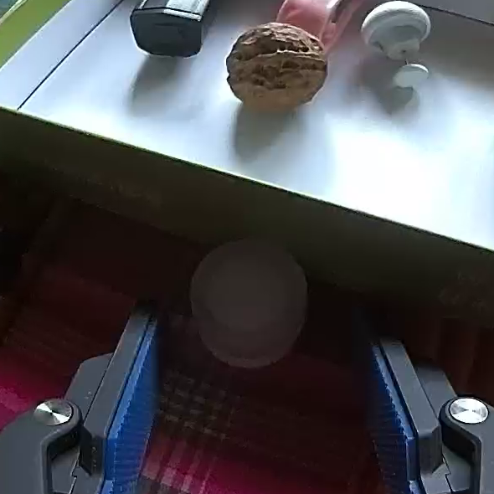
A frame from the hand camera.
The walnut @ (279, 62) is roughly 3.1 cm across.
